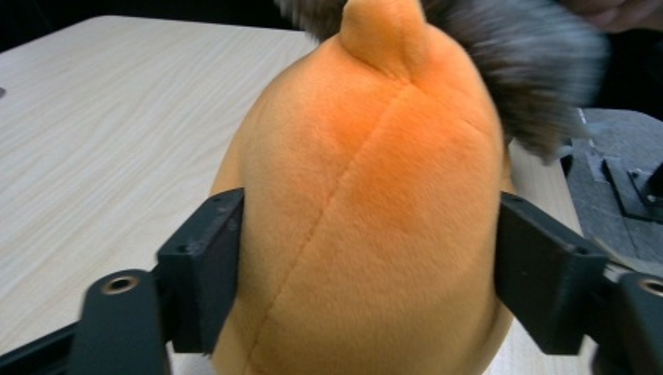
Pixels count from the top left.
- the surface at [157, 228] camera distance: 8.0 in
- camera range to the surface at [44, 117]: 11.7 in
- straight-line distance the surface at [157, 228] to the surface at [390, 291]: 7.0 in
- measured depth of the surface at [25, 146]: 10.5 in
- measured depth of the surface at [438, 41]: 3.1 in
